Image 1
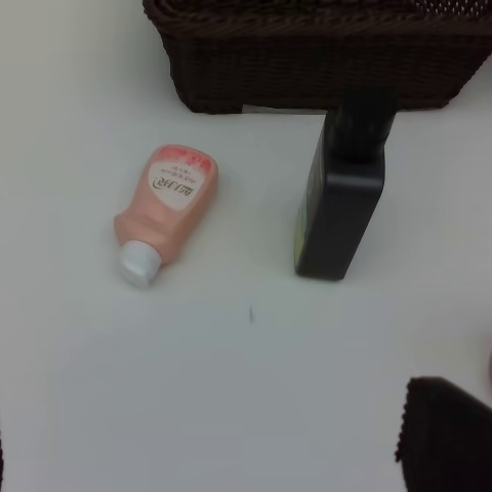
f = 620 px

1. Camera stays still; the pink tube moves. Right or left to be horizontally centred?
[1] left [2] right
[2] right
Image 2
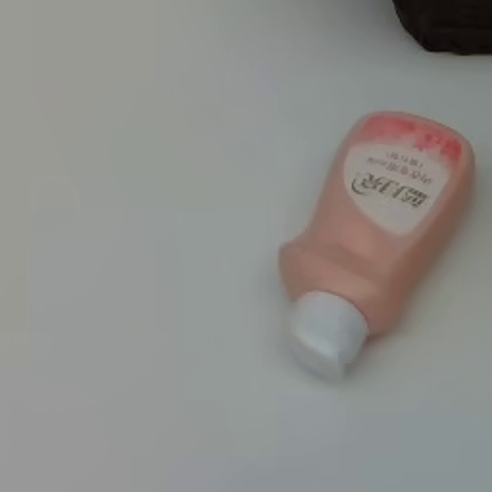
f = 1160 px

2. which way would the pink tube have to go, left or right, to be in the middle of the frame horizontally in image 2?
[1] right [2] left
[2] left
